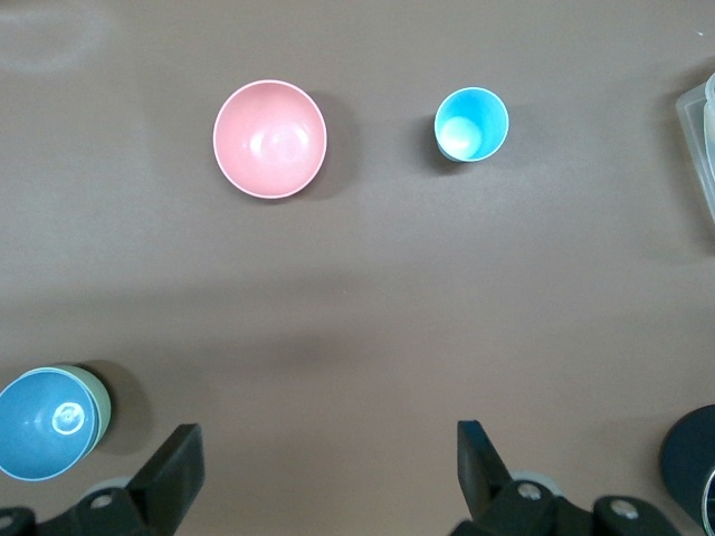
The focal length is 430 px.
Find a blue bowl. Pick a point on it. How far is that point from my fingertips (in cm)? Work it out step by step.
Where the fingertips would meet: at (331, 427), depth ≈ 16.4 cm
Blue bowl: at (48, 412), depth ≈ 57.8 cm
Ahead = object depth - fingertip depth = 57.8 - 16.4 = 41.4 cm
Right of the fingertips ≈ -41.0 cm
Down from the fingertips ≈ 13.3 cm
Total distance = sqrt(ahead^2 + right^2 + down^2) = sqrt(41.4^2 + (-41.0)^2 + 13.3^2) = 59.8 cm
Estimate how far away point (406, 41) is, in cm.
52.6
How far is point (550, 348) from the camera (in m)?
0.55
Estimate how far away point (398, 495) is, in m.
0.59
